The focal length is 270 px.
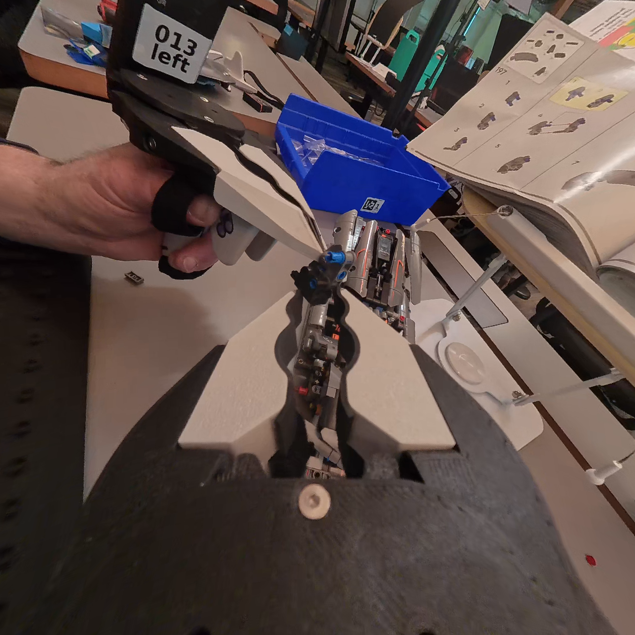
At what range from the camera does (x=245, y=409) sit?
7.1cm

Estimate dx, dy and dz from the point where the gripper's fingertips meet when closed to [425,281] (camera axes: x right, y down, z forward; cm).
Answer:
(19.0, -4.8, 31.8)

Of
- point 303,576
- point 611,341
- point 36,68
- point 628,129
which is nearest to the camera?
point 303,576

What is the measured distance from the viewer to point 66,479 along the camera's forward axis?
0.163 m

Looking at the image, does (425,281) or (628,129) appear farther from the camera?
(425,281)

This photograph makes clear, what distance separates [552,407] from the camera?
393mm

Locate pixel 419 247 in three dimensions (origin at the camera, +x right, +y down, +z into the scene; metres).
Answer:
(0.128, -0.088, 0.334)

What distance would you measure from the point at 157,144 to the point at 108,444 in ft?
0.646

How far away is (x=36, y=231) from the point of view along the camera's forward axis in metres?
0.198

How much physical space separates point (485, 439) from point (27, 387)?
0.257m

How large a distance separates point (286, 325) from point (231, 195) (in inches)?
3.03

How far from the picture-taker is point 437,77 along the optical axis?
218.0 cm

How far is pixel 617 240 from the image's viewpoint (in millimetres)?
216

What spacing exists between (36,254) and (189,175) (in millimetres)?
197

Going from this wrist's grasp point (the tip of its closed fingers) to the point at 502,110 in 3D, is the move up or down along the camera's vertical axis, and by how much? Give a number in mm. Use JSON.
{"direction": "up", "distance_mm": 222}

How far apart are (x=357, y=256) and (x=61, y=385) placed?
0.277 metres

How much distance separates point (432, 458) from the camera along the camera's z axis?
0.061 metres

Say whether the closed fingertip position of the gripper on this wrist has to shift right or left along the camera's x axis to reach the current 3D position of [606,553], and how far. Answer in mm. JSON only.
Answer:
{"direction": "right", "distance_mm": 306}

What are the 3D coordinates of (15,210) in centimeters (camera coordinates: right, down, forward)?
(-21.3, -7.5, 18.7)

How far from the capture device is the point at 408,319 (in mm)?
305

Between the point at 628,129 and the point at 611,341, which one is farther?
the point at 628,129

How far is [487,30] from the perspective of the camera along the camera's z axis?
378.4cm

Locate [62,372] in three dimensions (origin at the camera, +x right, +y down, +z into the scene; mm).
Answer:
(-182, 39, 190)

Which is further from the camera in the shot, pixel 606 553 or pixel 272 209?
pixel 606 553

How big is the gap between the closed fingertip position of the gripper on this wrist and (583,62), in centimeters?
40.2

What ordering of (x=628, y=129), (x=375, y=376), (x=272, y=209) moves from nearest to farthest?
1. (x=375, y=376)
2. (x=272, y=209)
3. (x=628, y=129)

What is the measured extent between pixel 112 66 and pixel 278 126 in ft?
1.346
